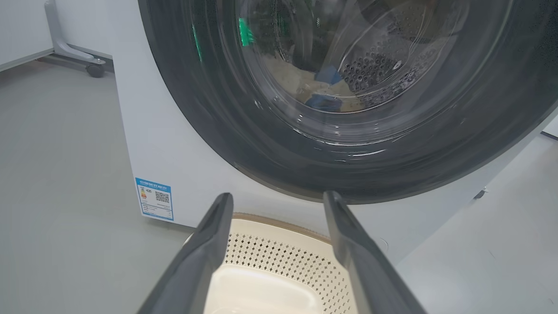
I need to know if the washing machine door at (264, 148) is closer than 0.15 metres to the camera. no
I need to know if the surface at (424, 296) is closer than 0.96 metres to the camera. yes
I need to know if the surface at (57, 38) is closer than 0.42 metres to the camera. no
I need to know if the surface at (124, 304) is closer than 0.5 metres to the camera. yes
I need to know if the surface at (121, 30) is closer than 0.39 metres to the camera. yes
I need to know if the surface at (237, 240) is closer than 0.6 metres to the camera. yes
